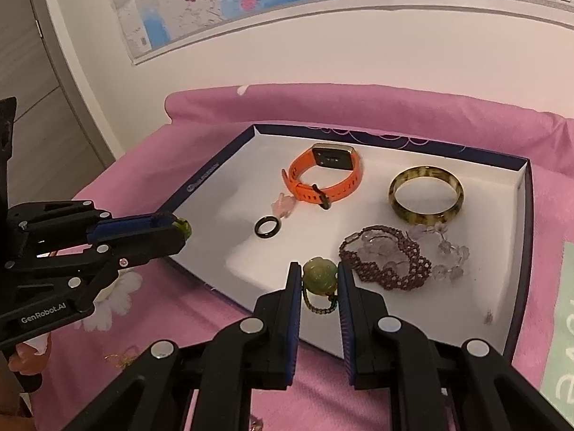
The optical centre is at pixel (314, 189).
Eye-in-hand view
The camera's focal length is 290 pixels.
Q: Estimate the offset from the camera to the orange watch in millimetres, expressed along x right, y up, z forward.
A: 7, 42, 273
